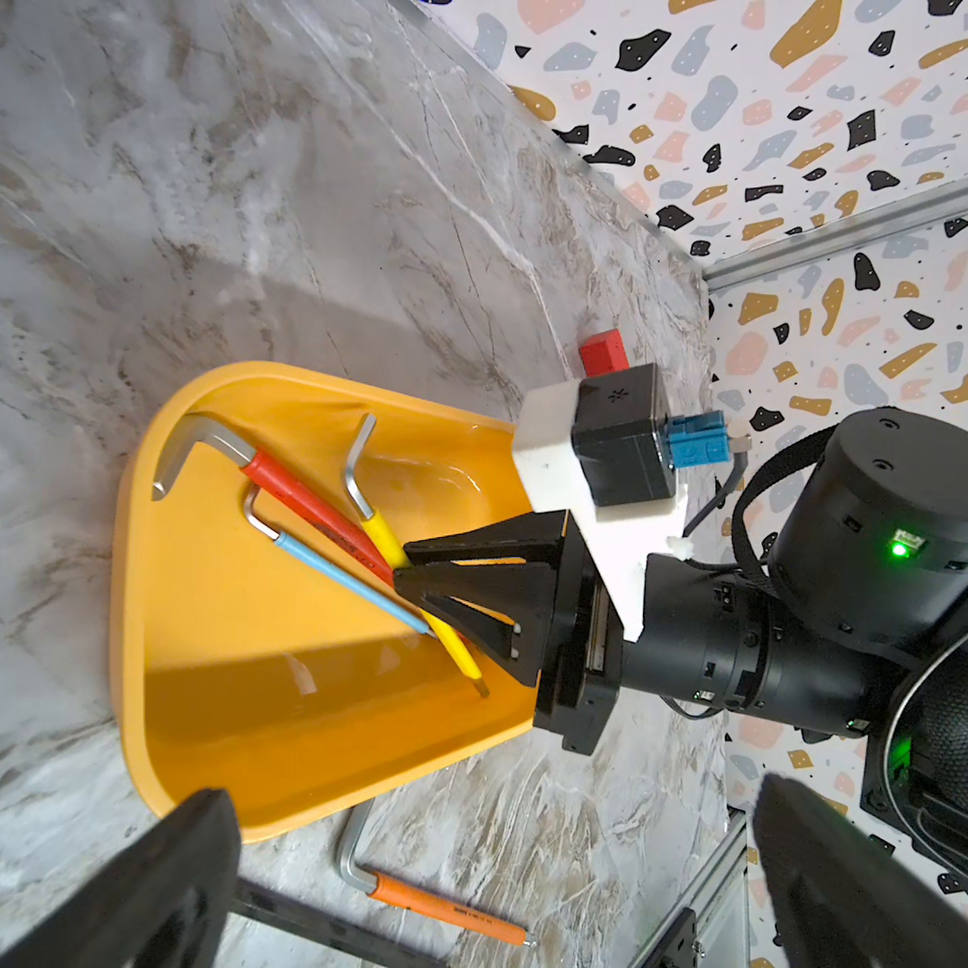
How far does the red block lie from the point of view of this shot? 47.2 centimeters.
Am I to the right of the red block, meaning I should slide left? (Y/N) N.
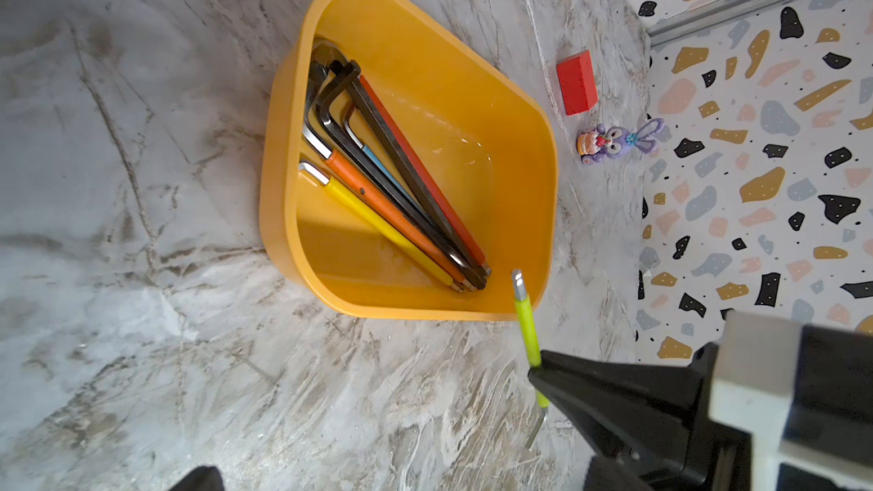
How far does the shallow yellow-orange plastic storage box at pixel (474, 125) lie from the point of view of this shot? 32.6 centimeters.
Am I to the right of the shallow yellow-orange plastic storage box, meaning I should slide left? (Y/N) N.
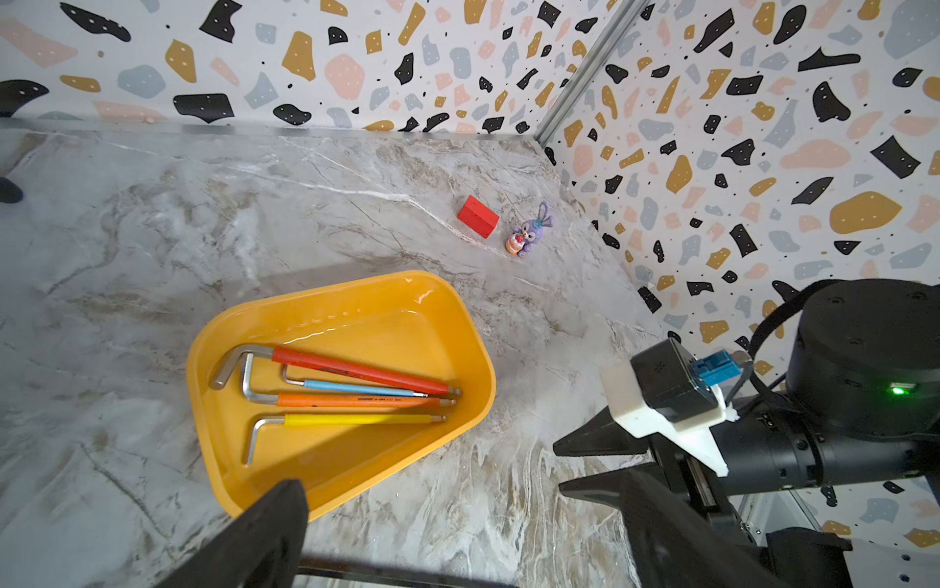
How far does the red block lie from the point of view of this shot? 50.1 centimeters.
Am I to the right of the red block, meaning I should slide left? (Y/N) N.
